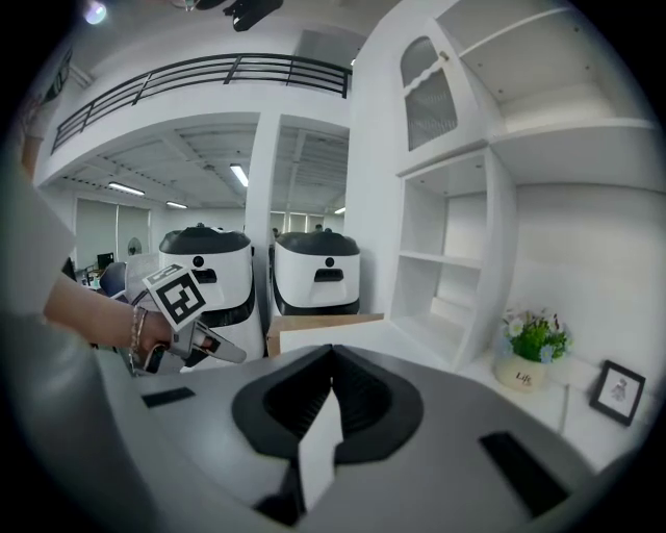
### The point at (446, 355) closer than the point at (342, 181)? (Y/N)
Y

### Depth check: which is nearer the camera, the point at (475, 264) or the point at (308, 157)?
Closer: the point at (475, 264)

### Which has the larger distance to the camera, the point at (340, 172) or the point at (230, 210)?
I think the point at (230, 210).

### Can you tell how far the point at (355, 332) is from the camera?
I'd say 0.46 m.

### So how far is the point at (230, 210) from the point at (340, 172)?
I get 4.20 m.

### Between the point at (342, 181) and the point at (475, 264), how far is it?
It comes to 3.94 m.

